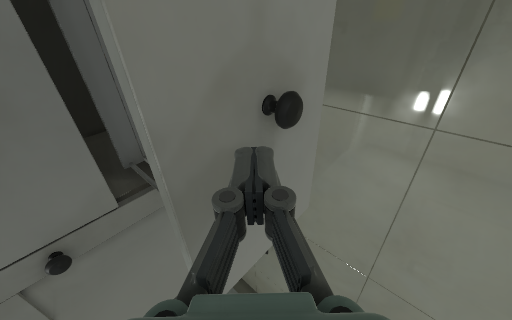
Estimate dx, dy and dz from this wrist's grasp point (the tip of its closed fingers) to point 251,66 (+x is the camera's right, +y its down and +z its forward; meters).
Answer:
(-0.003, -0.085, 0.042)

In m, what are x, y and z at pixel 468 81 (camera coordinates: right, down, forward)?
(0.401, -0.148, 0.413)

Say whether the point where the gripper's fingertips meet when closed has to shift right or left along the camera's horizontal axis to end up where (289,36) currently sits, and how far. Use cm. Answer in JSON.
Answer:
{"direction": "right", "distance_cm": 3.1}

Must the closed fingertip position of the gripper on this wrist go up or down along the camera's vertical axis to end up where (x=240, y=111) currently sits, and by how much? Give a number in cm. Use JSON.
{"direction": "up", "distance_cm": 5.0}

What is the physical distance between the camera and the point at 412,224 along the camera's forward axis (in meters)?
0.61

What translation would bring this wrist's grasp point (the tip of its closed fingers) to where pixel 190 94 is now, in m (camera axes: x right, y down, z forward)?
(-0.043, -0.053, 0.010)

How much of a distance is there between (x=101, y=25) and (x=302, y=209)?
355 millimetres

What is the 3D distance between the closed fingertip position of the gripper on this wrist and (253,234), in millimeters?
170

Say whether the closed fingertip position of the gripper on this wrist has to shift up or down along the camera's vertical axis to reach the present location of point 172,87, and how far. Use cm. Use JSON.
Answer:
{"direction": "up", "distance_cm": 5.4}

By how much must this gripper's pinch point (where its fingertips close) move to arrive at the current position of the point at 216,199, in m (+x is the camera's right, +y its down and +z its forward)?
(-0.017, 0.009, -0.037)

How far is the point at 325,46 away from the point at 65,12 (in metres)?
0.39

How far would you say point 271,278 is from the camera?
1.39 m

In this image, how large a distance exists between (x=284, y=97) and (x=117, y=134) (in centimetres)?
40.0

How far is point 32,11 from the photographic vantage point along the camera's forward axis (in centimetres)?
51.1

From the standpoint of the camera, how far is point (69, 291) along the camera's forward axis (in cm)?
42.1

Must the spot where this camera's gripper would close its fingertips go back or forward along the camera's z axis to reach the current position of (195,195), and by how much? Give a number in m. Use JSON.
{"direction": "forward", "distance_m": 0.046}

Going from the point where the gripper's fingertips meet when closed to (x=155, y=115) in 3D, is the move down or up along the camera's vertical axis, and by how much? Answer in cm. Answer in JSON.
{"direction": "up", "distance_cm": 3.6}

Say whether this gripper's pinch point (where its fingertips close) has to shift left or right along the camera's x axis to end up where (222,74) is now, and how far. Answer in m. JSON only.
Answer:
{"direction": "left", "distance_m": 0.024}

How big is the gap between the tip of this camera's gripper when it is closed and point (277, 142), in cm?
11.8

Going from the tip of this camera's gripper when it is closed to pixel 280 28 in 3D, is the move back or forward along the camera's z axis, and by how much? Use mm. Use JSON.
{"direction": "forward", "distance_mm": 51}
